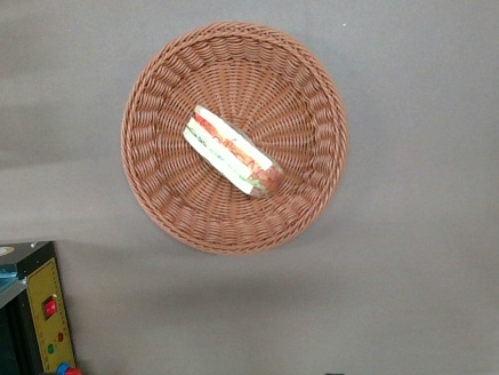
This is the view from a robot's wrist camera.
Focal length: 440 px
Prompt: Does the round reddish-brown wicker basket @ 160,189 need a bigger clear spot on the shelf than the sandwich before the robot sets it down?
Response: yes

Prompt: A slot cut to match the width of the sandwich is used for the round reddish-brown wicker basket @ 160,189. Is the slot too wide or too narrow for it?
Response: too narrow

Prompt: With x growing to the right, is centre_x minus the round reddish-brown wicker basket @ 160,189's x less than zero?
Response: no

